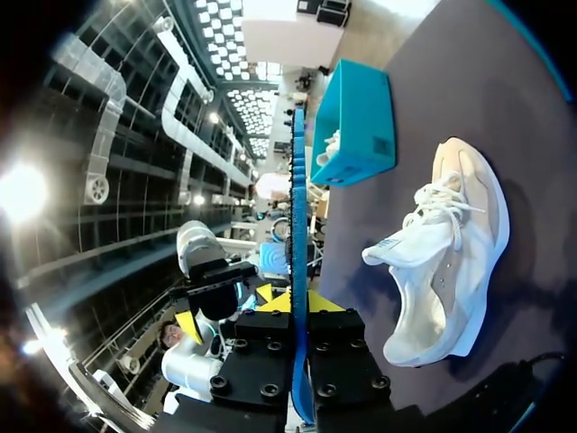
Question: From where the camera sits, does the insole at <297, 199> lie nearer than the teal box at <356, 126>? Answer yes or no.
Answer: yes

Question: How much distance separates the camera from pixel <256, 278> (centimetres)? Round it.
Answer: 26

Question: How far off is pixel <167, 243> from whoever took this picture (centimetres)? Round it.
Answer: 506

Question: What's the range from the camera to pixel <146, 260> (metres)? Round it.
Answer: 3.89

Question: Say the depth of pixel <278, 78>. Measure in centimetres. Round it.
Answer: 538

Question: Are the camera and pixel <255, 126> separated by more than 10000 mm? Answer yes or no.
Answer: no

